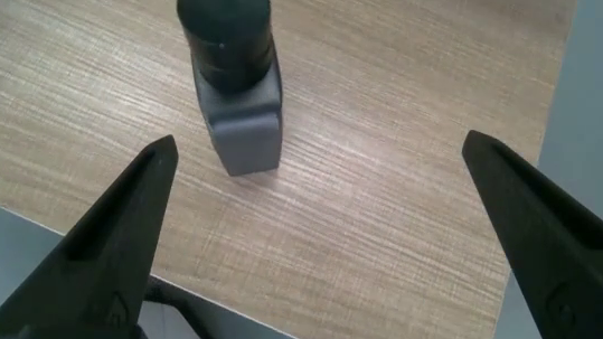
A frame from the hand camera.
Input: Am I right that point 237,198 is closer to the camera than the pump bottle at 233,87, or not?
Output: Nope.
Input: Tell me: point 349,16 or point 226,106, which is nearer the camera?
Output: Point 226,106.
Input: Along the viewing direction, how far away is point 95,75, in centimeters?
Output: 23.8 cm.
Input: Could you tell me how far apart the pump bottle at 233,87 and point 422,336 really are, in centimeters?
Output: 18.6 cm.
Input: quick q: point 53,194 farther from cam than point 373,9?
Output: Nope.
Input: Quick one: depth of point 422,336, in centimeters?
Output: 22.1 cm.
